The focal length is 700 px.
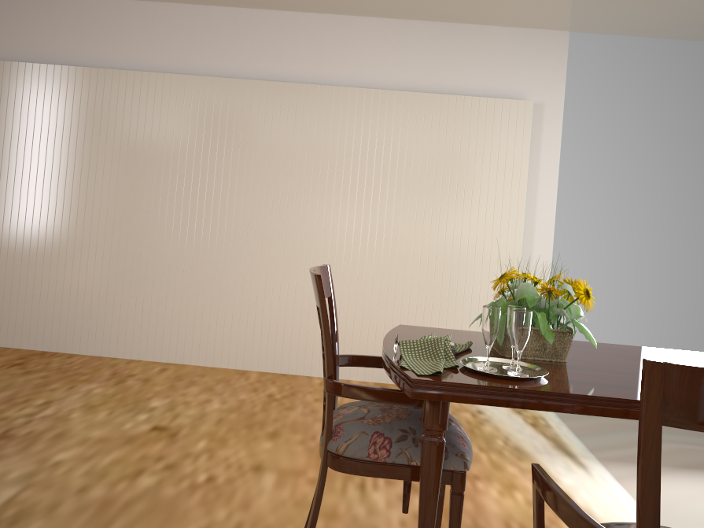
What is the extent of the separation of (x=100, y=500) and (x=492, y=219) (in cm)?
296

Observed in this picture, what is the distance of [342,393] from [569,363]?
1.97 ft

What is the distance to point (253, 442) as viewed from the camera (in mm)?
3333

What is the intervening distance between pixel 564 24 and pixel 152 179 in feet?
9.59

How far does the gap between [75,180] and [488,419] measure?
10.1ft

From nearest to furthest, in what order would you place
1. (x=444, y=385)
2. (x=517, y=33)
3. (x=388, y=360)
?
(x=444, y=385)
(x=388, y=360)
(x=517, y=33)

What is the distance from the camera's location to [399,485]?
297 cm

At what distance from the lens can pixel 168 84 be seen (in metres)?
4.62

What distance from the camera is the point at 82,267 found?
4.72 metres

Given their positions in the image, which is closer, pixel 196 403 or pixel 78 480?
pixel 78 480

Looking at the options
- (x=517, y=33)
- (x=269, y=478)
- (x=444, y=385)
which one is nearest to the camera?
(x=444, y=385)

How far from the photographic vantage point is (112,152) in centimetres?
466

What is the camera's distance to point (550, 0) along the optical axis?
3978 millimetres

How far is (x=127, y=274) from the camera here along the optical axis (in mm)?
4717

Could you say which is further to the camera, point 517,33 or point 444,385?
point 517,33

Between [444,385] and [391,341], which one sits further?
[391,341]

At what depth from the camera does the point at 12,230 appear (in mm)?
4723

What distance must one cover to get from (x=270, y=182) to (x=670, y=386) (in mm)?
3926

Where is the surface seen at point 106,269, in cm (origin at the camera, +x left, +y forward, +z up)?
(166, 472, -4)

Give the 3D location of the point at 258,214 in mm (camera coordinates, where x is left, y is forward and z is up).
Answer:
(629, 4661, 334)

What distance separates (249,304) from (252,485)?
1979 mm

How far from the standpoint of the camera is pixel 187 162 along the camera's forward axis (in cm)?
465

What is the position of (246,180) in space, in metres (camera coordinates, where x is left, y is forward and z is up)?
(0.71, 4.65, 0.56)
